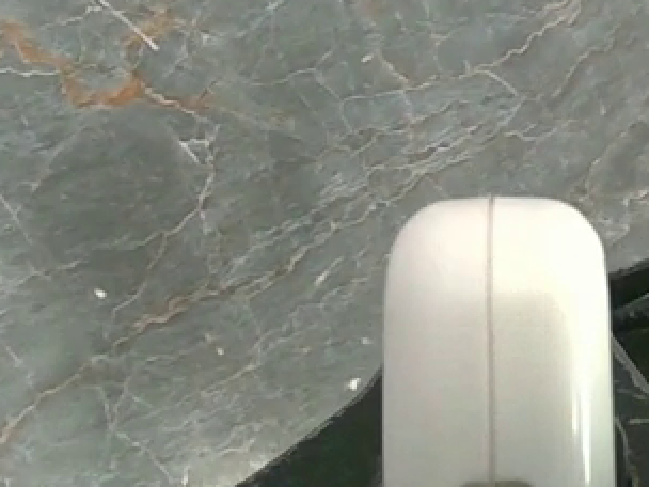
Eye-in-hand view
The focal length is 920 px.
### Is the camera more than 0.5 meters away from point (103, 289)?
No.

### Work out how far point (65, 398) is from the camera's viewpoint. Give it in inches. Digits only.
8

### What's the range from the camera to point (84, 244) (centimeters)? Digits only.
22

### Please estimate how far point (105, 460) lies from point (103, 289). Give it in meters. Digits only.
0.04

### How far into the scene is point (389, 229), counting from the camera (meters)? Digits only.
0.24

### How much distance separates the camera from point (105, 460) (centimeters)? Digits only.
21

